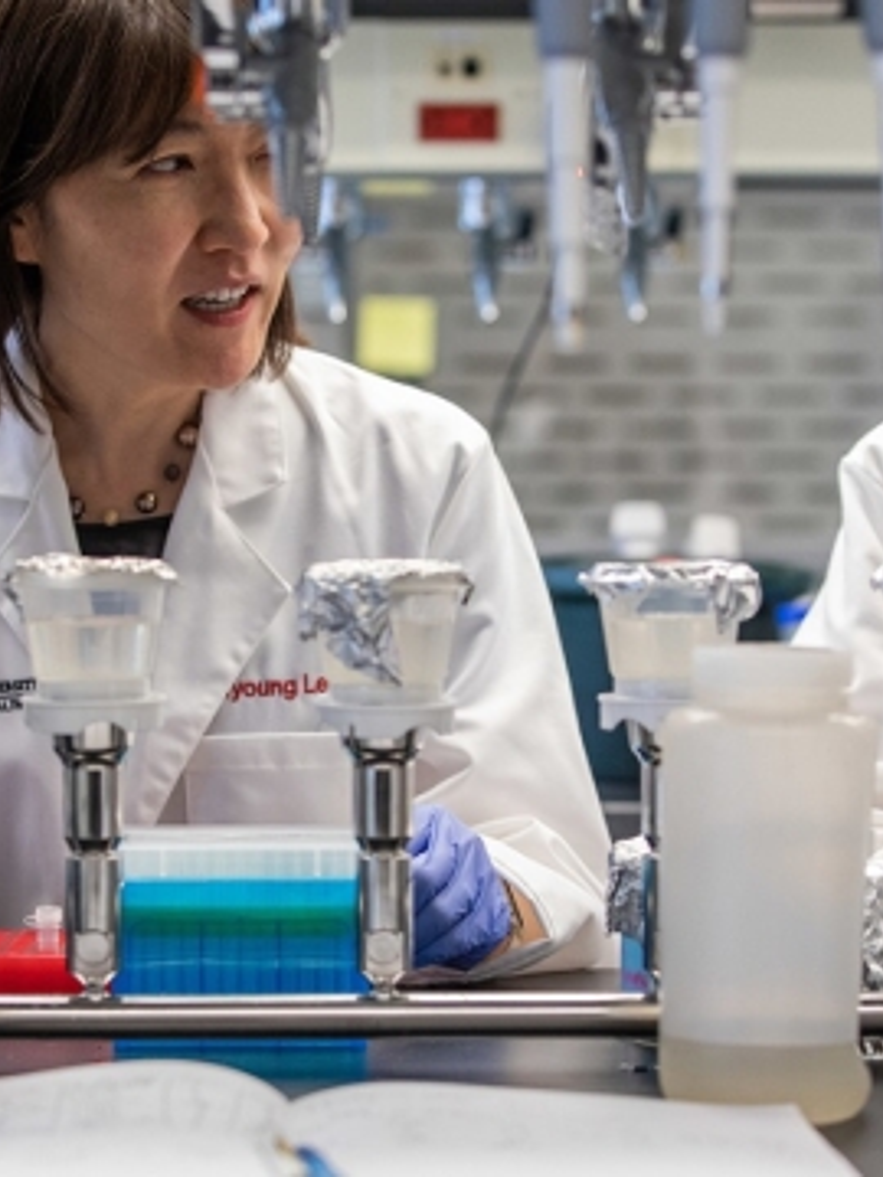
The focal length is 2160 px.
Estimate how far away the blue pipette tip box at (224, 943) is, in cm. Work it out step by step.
Edge pixels: (265, 826), (266, 1080)
Actual size ≈ 16.0 cm
Apparent size = √((266 - 265)² + (1080 - 826)²) = 254 px
Depth = focal length × actual size / apparent size = 2160 × 16.0 / 254 = 136.1 cm
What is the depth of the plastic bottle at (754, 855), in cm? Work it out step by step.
Edge pixels: (769, 646), (763, 1103)
Actual size ≈ 25.0 cm
Apparent size = √((769 - 763)² + (1103 - 646)²) = 457 px
Depth = focal length × actual size / apparent size = 2160 × 25.0 / 457 = 118.2 cm
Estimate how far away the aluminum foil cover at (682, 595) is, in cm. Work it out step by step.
Edge pixels: (579, 577), (761, 600)
Actual size ≈ 11.1 cm
Apparent size = √((761 - 579)² + (600 - 577)²) = 183 px
Depth = focal length × actual size / apparent size = 2160 × 11.1 / 183 = 131.0 cm
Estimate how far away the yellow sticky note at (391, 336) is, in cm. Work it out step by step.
Edge pixels: (396, 294), (396, 376)
Actual size ≈ 16.1 cm
Apparent size = 376 - 294 = 82 px
Depth = focal length × actual size / apparent size = 2160 × 16.1 / 82 = 424.1 cm
